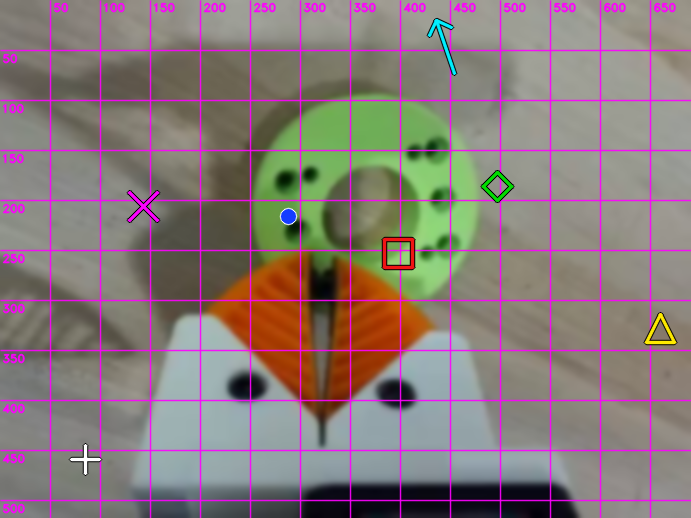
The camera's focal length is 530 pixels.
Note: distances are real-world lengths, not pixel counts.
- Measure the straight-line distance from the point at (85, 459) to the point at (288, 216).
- 140 mm
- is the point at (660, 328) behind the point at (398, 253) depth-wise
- yes
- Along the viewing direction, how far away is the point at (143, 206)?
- 199 mm
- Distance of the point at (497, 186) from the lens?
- 231 mm
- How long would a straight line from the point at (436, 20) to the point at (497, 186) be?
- 72 mm
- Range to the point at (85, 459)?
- 221 mm
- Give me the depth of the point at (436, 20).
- 206 mm
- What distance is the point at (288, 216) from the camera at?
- 195 mm
